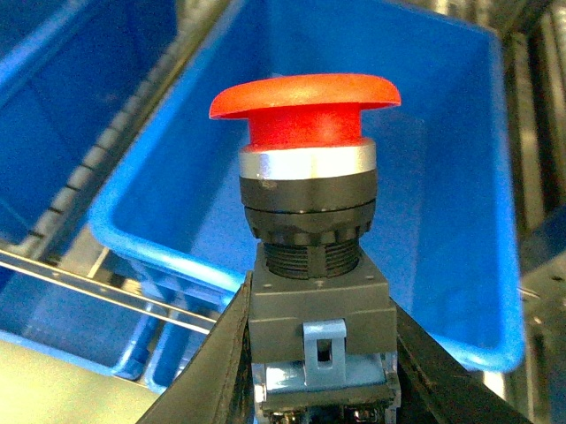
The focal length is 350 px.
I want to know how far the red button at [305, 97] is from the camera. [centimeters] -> 6.4
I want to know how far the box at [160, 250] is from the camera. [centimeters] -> 24.1
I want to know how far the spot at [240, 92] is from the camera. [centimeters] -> 6.8
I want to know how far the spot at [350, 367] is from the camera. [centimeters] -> 7.2
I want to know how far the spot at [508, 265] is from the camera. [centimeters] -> 26.5
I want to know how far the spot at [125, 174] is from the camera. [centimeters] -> 26.9
